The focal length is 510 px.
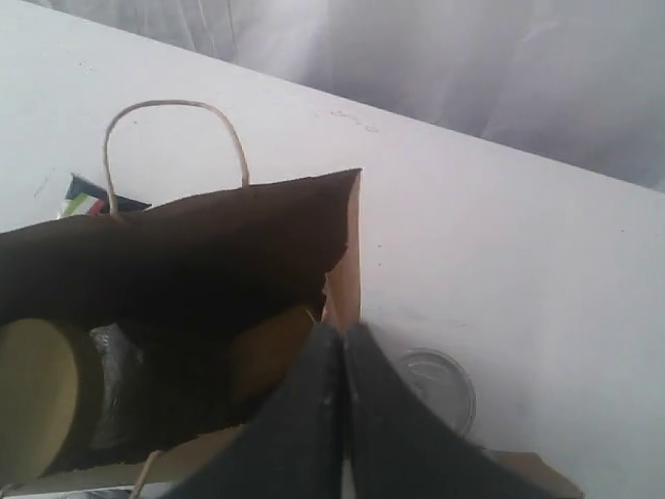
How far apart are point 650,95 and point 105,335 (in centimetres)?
63.6

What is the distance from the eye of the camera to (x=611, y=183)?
0.63 meters

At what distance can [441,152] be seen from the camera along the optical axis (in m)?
0.65

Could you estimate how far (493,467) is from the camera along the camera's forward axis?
64 millimetres

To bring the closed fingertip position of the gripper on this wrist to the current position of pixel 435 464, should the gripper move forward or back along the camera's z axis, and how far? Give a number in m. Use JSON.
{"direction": "back", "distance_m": 0.055}

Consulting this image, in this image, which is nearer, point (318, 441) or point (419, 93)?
point (318, 441)

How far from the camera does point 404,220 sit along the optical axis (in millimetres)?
597

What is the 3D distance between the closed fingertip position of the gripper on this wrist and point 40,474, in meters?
0.21

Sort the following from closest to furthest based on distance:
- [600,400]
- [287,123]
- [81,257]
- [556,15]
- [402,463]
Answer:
1. [402,463]
2. [81,257]
3. [600,400]
4. [556,15]
5. [287,123]

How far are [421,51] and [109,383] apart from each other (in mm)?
549

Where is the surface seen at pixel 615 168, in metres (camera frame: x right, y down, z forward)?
(0.398, -0.082, 0.723)

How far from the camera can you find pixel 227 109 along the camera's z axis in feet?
2.19

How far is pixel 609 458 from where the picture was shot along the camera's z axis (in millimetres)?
483

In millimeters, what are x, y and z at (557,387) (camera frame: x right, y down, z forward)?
(224, 159, 513)

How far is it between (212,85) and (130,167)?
15.8 centimetres

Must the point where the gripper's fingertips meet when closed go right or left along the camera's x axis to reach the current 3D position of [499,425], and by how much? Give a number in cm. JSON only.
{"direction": "right", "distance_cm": 15.9}

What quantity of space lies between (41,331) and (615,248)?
56.9 cm

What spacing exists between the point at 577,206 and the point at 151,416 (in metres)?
0.52

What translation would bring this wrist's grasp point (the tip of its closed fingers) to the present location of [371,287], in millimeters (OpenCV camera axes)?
(42, 32, 437)

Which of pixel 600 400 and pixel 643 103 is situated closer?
pixel 600 400

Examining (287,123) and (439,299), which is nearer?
(439,299)

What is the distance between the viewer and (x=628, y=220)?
60.3 centimetres

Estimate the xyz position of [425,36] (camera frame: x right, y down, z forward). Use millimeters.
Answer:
(118, -240, 648)

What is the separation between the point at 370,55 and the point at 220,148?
24.4cm

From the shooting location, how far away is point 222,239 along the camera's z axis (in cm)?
32.8

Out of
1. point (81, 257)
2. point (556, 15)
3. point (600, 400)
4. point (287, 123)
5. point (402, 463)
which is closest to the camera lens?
point (402, 463)

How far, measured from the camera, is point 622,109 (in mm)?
643
